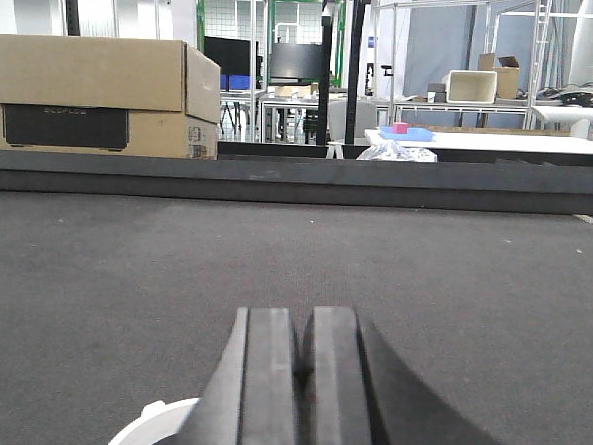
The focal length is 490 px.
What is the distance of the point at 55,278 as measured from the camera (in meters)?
0.594

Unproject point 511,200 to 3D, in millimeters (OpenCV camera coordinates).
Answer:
(412, -43, 954)

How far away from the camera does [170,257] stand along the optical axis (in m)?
0.663

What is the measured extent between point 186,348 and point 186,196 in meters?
0.554

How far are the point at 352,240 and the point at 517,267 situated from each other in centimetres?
22.8

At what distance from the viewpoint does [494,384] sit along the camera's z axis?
0.416 m

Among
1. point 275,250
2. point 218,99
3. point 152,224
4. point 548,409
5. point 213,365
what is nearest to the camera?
point 548,409

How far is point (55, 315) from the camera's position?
0.511m

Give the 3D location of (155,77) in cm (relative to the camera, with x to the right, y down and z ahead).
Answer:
(-26.9, -27.6, 94.1)

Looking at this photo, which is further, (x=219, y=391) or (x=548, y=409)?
(x=548, y=409)

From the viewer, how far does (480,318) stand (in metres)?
0.525

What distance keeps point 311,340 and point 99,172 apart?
0.953 meters

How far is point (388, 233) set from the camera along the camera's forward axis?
78.2 centimetres

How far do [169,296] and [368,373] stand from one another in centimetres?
49.5

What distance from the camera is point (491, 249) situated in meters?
0.725

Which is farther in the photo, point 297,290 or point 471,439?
point 297,290

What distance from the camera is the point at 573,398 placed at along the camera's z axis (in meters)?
0.399
